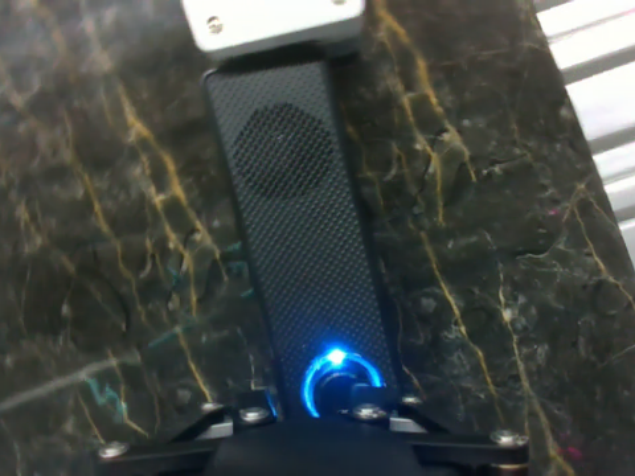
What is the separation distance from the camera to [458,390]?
327mm

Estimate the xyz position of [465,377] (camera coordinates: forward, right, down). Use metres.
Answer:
(0.326, 0.080, 0.076)

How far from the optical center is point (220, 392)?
1.095ft

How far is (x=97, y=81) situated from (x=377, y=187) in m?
0.161

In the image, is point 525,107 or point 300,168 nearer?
point 300,168

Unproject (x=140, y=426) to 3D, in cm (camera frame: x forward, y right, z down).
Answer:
(33.8, -9.9, 10.6)

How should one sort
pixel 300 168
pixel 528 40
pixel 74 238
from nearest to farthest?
1. pixel 300 168
2. pixel 528 40
3. pixel 74 238

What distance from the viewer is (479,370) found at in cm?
32.5

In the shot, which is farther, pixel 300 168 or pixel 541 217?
pixel 541 217

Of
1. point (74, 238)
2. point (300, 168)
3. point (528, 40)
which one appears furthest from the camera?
point (74, 238)

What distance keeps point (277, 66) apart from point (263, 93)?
0.013 m

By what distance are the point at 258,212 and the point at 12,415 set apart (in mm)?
199

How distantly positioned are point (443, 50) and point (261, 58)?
104mm

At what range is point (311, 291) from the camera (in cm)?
26.9

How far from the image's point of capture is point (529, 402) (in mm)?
325

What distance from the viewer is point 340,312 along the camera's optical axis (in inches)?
10.62

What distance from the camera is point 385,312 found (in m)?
0.275

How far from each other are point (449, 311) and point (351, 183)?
0.338 feet

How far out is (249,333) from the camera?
0.330 m

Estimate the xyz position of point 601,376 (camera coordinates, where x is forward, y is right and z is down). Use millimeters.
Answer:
(321, 152, 74)

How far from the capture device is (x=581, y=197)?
313 millimetres

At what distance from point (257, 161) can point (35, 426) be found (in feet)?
0.681
